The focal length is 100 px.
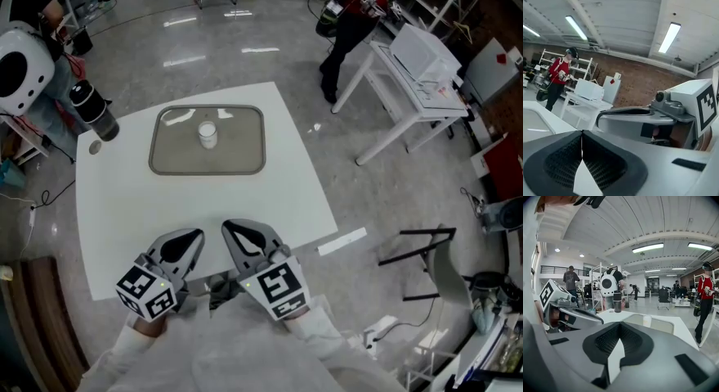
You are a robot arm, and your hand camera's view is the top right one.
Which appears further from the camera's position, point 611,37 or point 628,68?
point 628,68

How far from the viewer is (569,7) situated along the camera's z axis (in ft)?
6.235

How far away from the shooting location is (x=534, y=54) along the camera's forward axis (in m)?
3.360

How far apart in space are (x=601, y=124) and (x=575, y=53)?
1709 millimetres

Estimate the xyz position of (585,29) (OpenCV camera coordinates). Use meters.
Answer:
(-1.158, -2.521, 3.020)

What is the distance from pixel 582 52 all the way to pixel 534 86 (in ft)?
9.108

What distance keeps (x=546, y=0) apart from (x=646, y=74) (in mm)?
4278

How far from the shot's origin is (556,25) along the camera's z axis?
2.972 metres

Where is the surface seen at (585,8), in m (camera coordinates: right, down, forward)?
(-0.767, -2.384, 1.956)

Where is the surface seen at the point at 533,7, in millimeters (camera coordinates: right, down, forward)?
(-2700, -3106, 1683)

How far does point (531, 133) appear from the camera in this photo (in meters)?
0.265

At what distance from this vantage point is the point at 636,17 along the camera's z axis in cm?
215.4

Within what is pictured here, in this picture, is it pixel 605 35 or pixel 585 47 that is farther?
pixel 585 47

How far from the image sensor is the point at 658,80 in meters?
3.992

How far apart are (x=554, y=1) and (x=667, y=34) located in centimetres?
311.1

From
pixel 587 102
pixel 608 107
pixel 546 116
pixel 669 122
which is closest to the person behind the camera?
pixel 669 122

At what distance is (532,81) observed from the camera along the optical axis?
128.43 inches

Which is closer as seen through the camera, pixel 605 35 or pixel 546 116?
pixel 546 116

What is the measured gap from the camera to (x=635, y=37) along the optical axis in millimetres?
3075

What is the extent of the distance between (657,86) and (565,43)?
4364 millimetres

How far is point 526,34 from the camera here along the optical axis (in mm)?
2963

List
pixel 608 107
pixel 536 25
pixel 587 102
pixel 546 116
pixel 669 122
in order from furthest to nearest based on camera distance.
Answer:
pixel 536 25
pixel 608 107
pixel 587 102
pixel 546 116
pixel 669 122

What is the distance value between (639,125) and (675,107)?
6.5 cm
